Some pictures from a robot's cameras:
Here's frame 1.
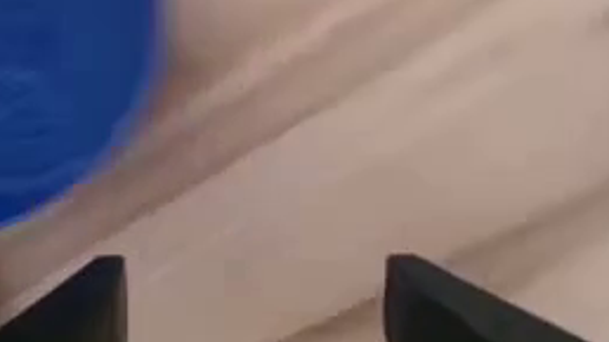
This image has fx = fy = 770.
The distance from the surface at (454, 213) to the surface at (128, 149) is 9.4 cm.
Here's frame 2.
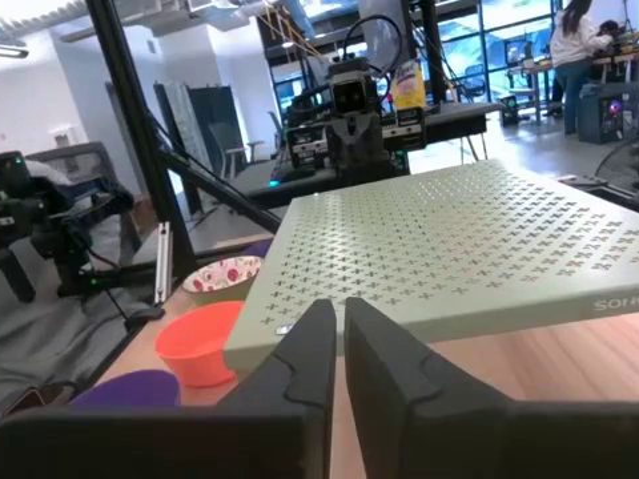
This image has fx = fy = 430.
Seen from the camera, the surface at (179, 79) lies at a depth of 500.9 cm.
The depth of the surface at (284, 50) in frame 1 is 22.3 cm.
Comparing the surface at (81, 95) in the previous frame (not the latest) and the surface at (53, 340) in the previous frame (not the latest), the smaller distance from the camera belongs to the surface at (53, 340) in the previous frame (not the latest).
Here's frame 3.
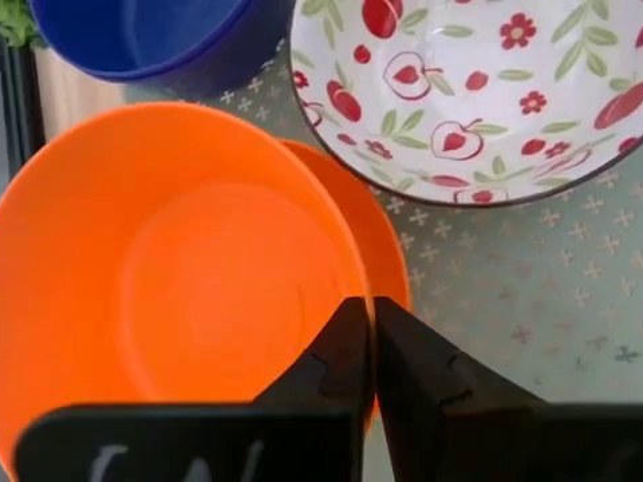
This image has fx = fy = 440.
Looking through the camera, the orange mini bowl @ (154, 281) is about 15.2 cm away.
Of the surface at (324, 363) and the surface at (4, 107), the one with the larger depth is the surface at (4, 107).
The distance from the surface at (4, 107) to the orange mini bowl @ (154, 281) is 46.4 cm.
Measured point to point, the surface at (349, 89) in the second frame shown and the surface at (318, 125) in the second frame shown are 6.2 cm apart.
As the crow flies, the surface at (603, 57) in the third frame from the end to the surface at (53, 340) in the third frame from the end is 18.1 cm.
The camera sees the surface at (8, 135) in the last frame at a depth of 47.1 cm.
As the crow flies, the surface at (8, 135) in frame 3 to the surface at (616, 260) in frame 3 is 55.8 cm.
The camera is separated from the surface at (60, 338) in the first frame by 7.5 cm.
